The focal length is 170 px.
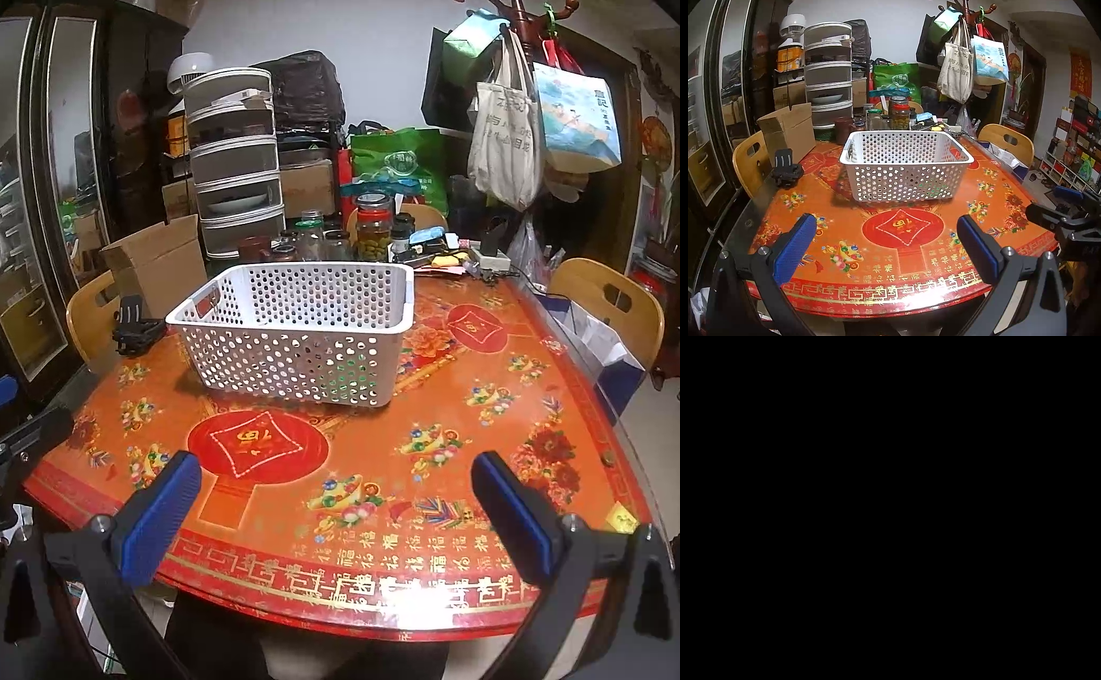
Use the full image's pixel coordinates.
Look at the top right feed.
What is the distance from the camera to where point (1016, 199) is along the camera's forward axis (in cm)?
41.5

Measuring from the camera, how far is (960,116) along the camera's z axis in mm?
1059

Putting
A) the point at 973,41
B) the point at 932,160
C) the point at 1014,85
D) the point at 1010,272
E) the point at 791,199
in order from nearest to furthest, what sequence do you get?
the point at 1010,272
the point at 791,199
the point at 932,160
the point at 973,41
the point at 1014,85

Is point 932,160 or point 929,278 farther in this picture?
point 932,160

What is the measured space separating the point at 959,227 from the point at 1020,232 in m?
0.364

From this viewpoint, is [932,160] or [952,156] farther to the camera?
[932,160]

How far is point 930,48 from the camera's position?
0.901 meters

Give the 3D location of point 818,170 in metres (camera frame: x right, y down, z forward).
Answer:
(-0.254, 0.008, 0.519)

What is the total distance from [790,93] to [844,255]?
1.151 m

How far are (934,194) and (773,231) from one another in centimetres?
39.7

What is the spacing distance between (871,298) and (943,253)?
160 millimetres

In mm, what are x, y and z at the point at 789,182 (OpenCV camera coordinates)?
(-311, 43, 420)

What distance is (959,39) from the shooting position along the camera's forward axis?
0.788m

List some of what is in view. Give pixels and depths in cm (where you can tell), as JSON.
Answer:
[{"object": "coat rack", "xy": [967, 7]}, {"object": "red patterned table", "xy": [899, 230], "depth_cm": 33.7}, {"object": "cardboard box", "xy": [789, 130], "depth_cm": 46.4}, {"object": "white perforated plastic basket", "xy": [907, 164], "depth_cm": 33.1}, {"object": "black strap mount", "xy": [787, 173], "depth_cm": 41.6}]

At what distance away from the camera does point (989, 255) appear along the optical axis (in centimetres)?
6.6

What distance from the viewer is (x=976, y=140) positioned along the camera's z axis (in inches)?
40.51

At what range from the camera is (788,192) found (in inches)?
16.07

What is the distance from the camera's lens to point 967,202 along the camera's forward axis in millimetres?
416
